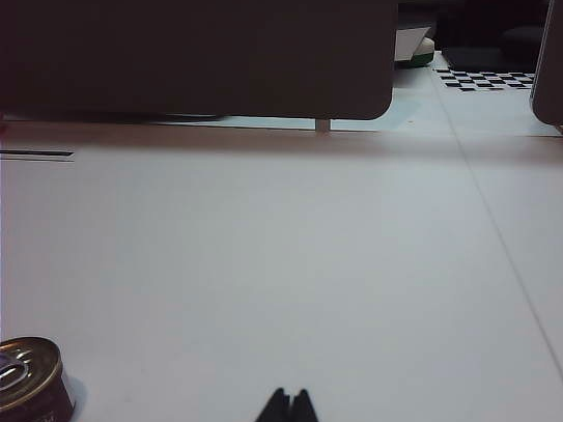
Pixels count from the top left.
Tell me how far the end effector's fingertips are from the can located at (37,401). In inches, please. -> 8
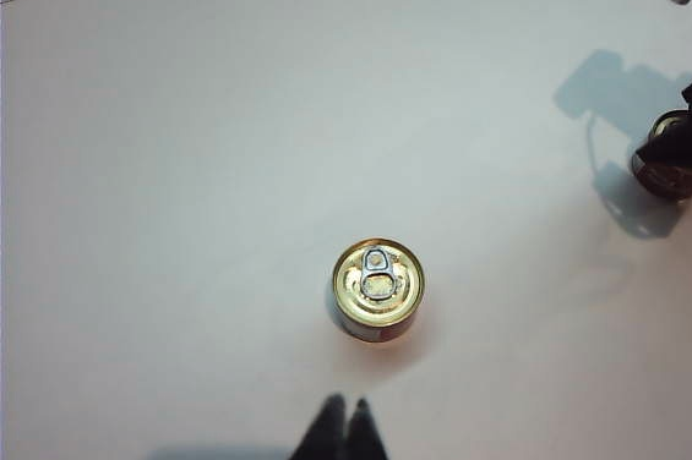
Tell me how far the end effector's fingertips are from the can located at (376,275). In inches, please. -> 8
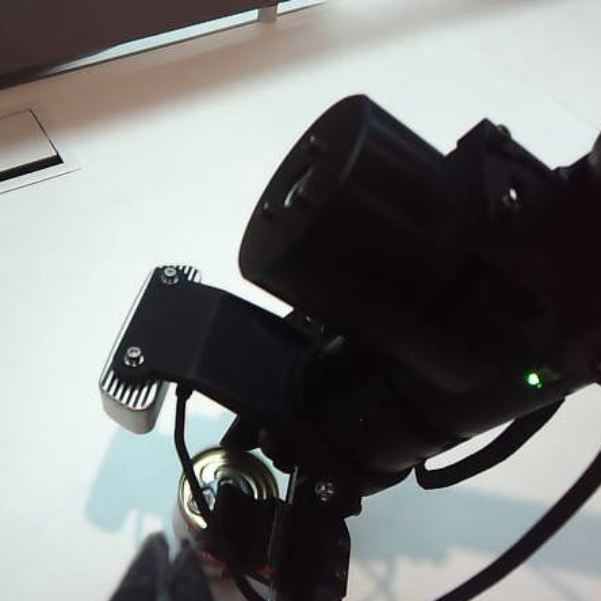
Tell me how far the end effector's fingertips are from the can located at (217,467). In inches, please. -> 10
